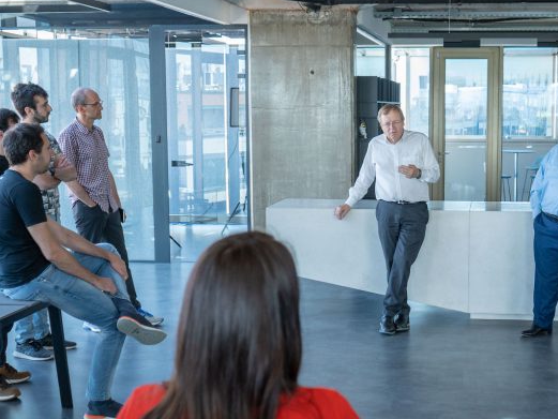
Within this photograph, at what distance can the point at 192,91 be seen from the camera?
10115 millimetres

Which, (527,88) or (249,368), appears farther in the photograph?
(527,88)

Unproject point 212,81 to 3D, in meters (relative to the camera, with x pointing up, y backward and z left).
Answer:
(1.48, -10.30, 0.76)

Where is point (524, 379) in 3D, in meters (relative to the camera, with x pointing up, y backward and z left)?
(-1.05, -5.18, -1.50)

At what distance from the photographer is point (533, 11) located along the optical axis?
10483mm

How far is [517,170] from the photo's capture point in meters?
13.7

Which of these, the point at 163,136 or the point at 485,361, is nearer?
the point at 485,361

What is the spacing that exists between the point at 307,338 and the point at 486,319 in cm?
150

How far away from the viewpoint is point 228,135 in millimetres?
10482

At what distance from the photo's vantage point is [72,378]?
551 centimetres

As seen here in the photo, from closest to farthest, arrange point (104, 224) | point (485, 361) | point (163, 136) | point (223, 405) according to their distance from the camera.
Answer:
point (223, 405), point (485, 361), point (104, 224), point (163, 136)

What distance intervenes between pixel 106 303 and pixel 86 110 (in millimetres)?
2397

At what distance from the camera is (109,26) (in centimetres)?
990

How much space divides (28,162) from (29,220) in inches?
11.4

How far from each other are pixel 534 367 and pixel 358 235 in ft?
6.95

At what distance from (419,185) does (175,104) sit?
13.8 feet

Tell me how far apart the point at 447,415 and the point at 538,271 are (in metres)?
2.00

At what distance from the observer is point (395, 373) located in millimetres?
5419

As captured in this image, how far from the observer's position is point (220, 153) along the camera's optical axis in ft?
34.8

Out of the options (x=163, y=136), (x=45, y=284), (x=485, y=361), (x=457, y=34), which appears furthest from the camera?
(x=457, y=34)

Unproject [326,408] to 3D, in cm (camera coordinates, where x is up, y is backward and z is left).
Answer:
(-33, -144, -8)

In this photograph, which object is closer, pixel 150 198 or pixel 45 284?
pixel 45 284

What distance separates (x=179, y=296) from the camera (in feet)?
25.7
